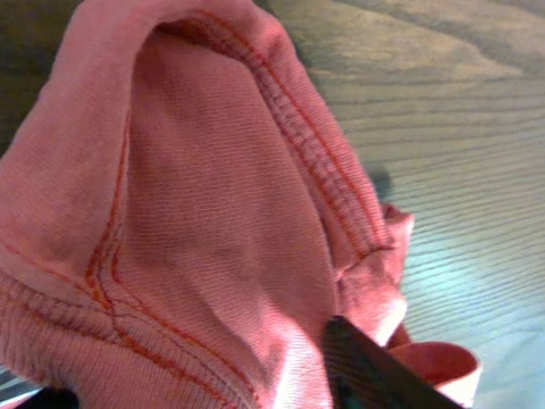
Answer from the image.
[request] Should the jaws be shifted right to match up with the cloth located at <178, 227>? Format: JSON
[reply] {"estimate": false}
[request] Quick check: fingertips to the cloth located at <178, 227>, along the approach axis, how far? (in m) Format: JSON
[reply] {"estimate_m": 0.014}
